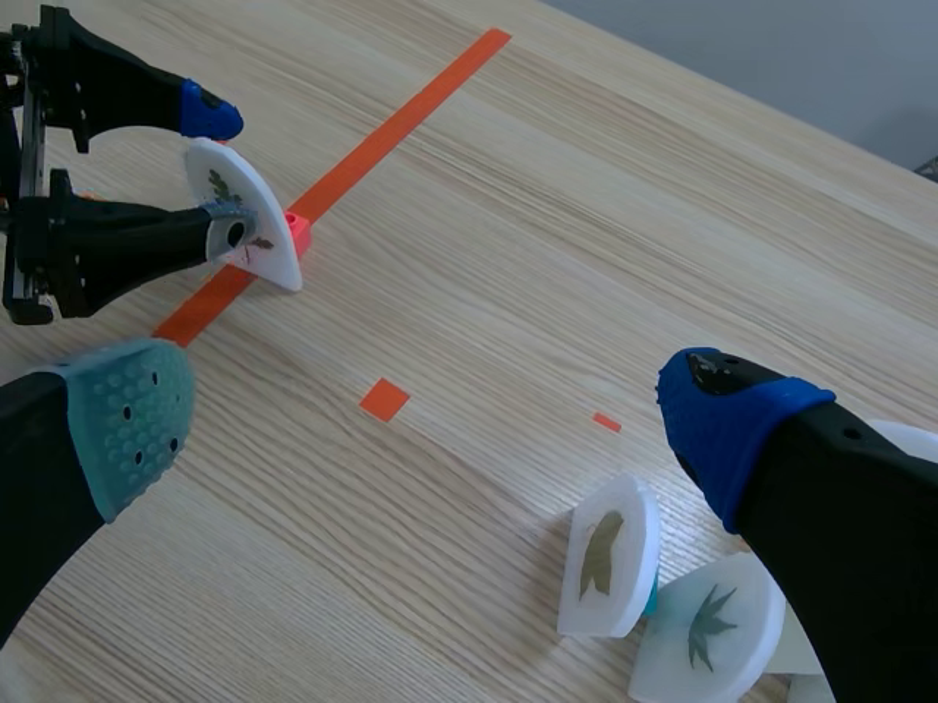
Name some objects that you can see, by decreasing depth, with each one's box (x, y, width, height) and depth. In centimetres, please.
1. red plastic block: [284, 211, 28, 47], 32.8 cm
2. orange tape strip: [152, 29, 358, 317], 31.3 cm
3. orange tape square: [359, 378, 51, 44], 30.5 cm

